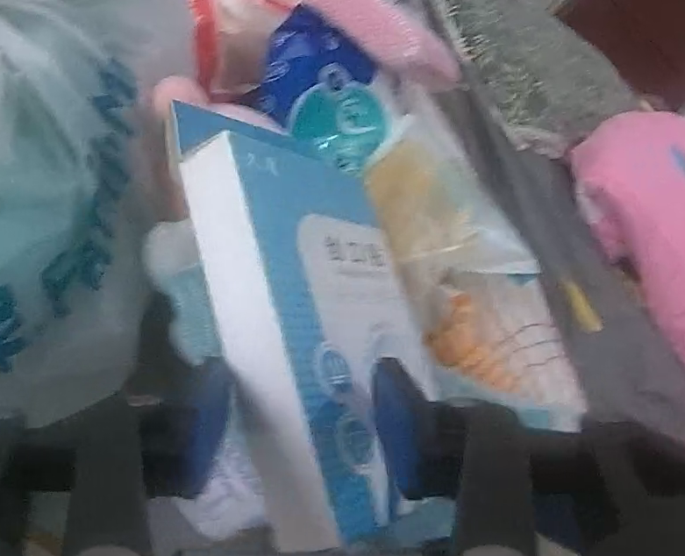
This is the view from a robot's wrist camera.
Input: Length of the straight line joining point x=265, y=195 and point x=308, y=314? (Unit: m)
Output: Roughly 0.030 meters.
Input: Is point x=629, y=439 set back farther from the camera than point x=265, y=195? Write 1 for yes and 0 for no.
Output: 0
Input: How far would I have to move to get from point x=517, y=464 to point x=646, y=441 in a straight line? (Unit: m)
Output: About 0.021 meters.
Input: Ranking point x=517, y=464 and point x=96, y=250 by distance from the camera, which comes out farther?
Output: Point x=96, y=250 is more distant.
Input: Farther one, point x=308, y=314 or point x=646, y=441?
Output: Point x=308, y=314 is deeper.
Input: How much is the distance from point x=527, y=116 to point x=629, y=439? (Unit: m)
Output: That's roughly 0.589 meters.
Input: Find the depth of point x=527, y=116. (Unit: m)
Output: Maybe 0.631 meters.
